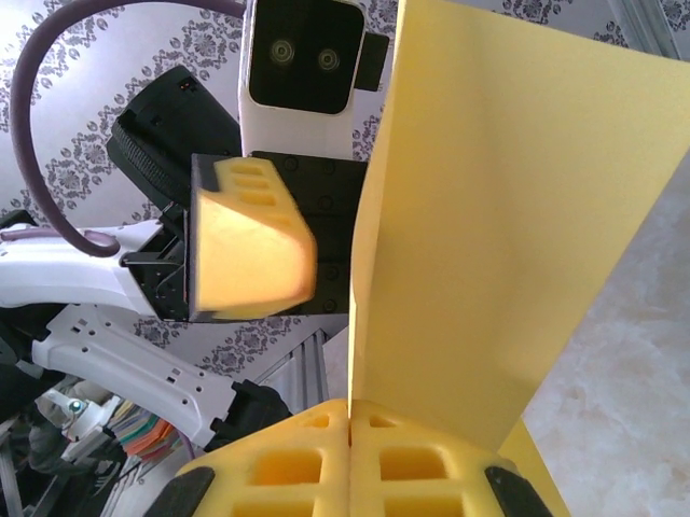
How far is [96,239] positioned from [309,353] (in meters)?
0.49

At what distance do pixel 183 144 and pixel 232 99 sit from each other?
458mm

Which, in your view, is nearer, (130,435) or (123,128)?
(123,128)

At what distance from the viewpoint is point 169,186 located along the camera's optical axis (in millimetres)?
240

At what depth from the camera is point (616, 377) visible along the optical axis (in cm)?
35.5

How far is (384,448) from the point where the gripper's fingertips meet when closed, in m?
0.02

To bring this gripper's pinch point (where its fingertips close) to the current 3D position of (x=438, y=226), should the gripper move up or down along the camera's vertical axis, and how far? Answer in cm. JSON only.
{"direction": "up", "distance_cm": 4.3}

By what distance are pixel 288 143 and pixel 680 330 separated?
36.3 centimetres

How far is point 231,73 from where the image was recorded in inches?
24.69

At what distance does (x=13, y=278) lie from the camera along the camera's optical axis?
0.34 meters

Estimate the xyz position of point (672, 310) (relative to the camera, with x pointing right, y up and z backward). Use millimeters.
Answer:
(284, -41, -364)

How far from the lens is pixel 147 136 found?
22.4cm

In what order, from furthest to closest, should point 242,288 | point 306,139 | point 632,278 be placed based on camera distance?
point 632,278 > point 306,139 > point 242,288

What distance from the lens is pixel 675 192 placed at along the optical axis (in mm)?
458

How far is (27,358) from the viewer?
1.296 feet

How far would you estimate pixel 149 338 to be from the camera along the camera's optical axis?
2.514 feet

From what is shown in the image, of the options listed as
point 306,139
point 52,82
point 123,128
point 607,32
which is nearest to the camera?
point 306,139

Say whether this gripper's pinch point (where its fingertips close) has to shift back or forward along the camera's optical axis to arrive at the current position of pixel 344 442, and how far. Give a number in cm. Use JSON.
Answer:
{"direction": "back", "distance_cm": 2.2}

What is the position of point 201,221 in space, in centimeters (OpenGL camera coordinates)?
(-3.7, 1.1, -10.9)

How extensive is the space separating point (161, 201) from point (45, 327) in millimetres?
235

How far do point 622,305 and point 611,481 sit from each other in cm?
17.0

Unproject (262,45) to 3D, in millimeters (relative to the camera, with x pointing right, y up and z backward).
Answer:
(-31, 81, -156)

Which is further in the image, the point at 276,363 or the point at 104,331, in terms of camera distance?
the point at 276,363

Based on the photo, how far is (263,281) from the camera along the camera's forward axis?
0.343ft

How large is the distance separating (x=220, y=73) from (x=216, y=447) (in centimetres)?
51.2

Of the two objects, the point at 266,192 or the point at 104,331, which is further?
the point at 104,331

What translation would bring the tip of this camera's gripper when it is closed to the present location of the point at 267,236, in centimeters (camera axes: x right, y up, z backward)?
(-1.9, 4.2, -1.0)
